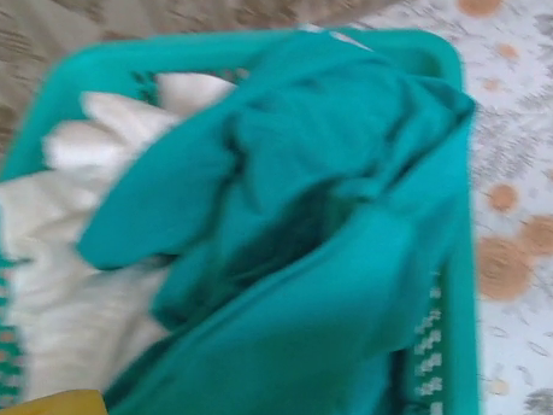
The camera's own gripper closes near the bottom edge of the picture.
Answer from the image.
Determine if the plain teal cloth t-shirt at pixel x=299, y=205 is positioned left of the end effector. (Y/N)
Y

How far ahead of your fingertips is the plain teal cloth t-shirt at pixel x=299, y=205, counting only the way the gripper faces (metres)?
approximately 0.108 metres

